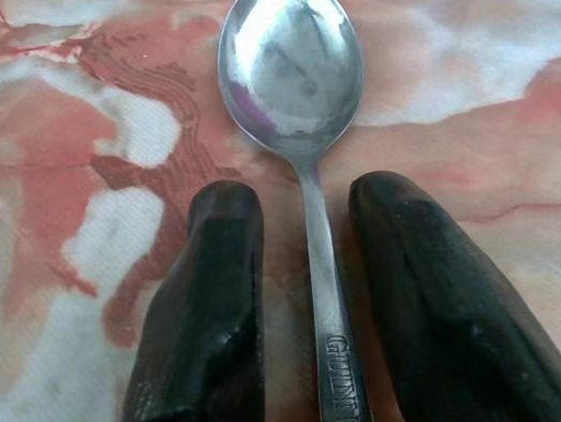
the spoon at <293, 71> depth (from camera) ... 12.1 cm
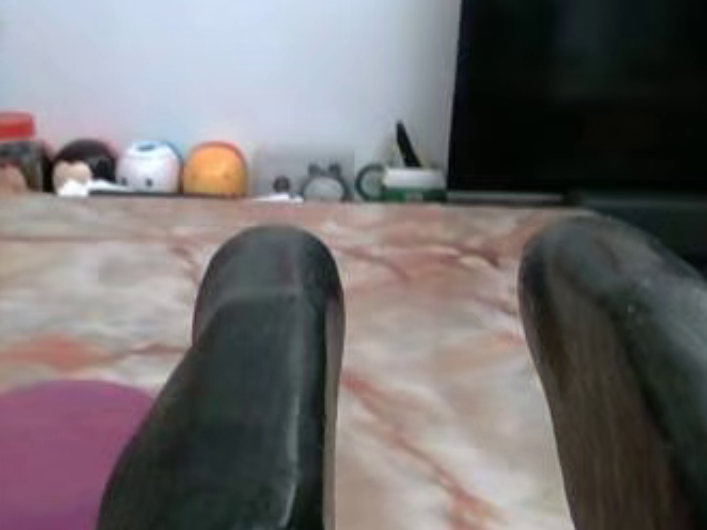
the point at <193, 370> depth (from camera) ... 7.1 cm
